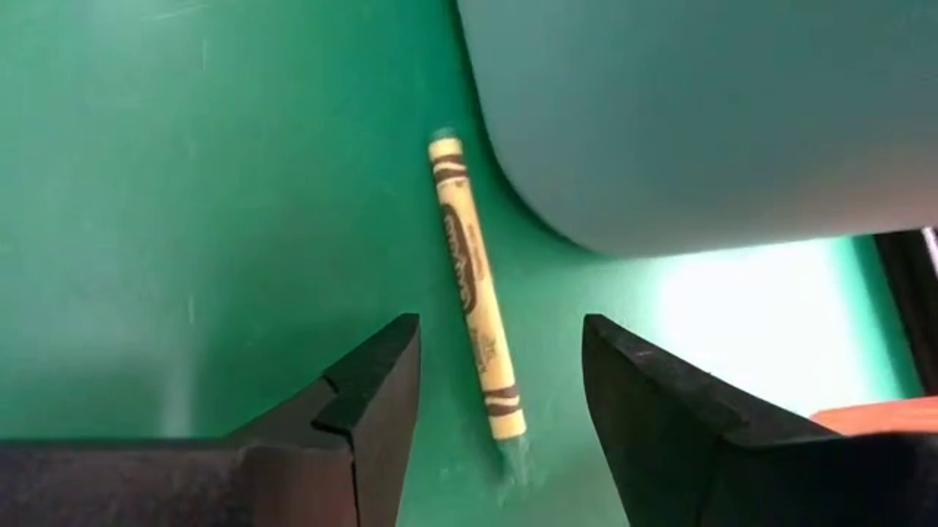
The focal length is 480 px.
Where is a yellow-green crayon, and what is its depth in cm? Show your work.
Position in the image: (477, 299)
Endpoints: (441, 133), (512, 443)
Size in the image = √((512 - 441)² + (443 - 133)²) = 318 px
Physical size ≈ 8.1 cm
Depth = focal length × physical size / size in the image = 480 × 8.1 / 318 = 12.2 cm
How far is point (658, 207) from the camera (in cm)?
10.0
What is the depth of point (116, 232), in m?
0.098
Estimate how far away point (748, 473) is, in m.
0.055
